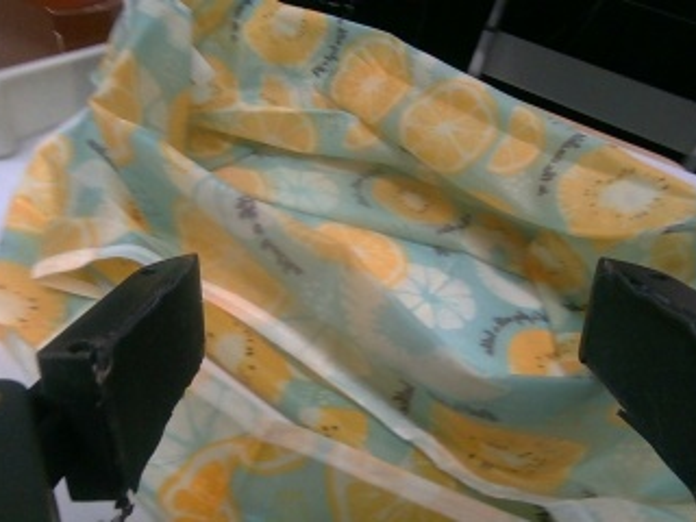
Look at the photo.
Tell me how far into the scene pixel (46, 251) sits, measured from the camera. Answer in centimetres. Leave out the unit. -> 17.2
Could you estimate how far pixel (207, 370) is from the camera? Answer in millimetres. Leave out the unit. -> 151
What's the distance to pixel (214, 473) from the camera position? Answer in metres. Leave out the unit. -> 0.136
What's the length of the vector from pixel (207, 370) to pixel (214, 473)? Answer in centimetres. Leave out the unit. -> 3.1
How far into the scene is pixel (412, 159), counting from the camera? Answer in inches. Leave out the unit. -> 9.7
